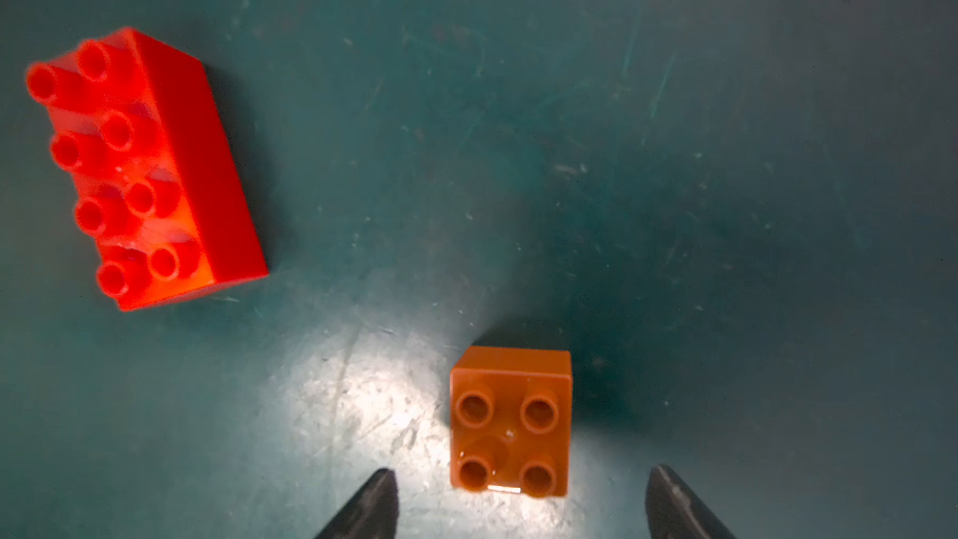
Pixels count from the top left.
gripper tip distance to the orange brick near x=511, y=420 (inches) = 0.8
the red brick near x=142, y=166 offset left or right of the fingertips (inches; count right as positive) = -4.0
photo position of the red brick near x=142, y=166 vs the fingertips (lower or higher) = higher
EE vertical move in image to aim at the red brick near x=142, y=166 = up
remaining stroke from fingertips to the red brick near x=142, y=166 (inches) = 1.6
